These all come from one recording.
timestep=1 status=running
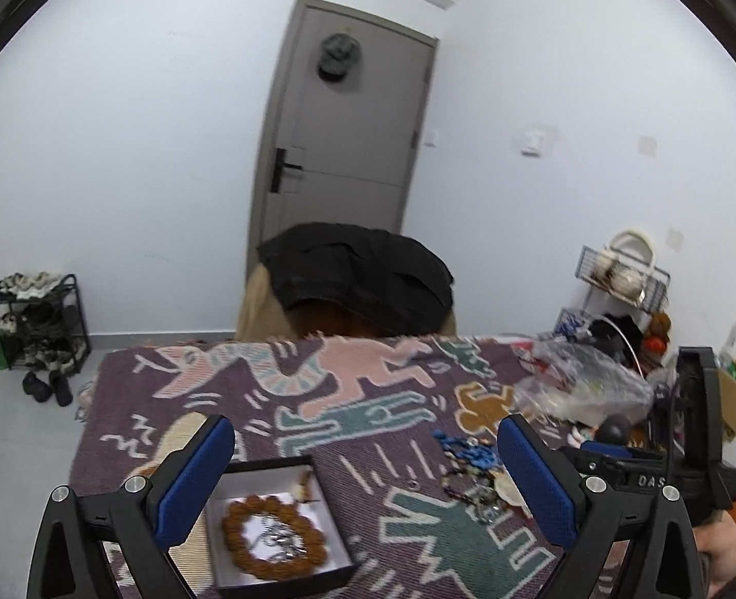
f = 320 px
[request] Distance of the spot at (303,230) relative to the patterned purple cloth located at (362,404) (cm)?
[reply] 45.7 cm
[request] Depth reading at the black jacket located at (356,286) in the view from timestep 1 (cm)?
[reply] 72.5 cm
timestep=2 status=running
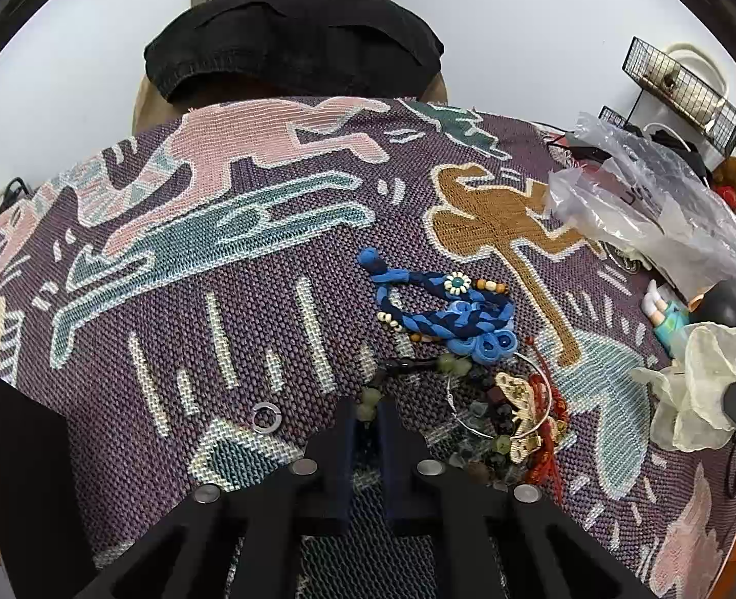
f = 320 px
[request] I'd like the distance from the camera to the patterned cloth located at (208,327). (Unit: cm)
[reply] 13.9 cm
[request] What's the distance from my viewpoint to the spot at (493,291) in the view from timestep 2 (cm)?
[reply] 15.2 cm
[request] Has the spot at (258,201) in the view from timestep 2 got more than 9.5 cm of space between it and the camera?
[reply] Yes
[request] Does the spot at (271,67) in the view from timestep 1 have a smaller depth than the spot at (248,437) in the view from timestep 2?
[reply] No
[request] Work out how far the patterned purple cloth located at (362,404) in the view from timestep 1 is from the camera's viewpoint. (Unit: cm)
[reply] 42.2 cm
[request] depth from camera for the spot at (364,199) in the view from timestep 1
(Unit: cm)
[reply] 174.1 cm
